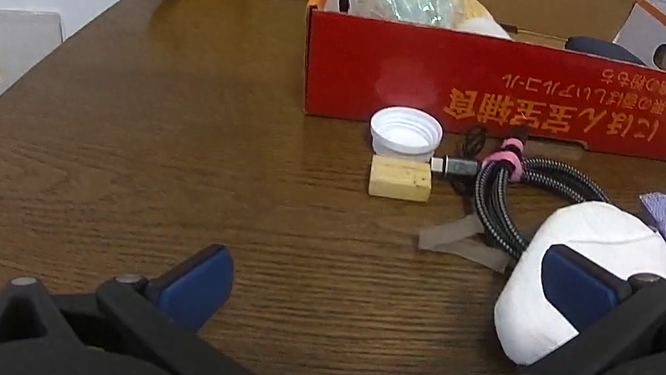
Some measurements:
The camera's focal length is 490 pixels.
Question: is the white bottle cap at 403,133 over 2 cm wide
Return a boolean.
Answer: True

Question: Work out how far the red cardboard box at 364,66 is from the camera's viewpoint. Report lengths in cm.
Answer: 28.0 cm

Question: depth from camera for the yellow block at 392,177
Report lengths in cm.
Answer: 24.4 cm

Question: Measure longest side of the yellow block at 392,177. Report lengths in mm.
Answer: 31 mm

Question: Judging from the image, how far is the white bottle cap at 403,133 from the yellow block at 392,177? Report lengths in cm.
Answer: 3.7 cm

